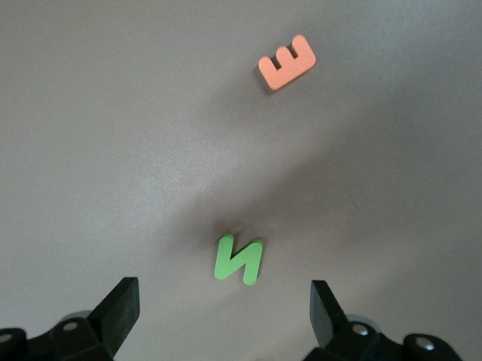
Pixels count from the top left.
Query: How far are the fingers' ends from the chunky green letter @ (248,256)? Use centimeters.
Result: 4 cm
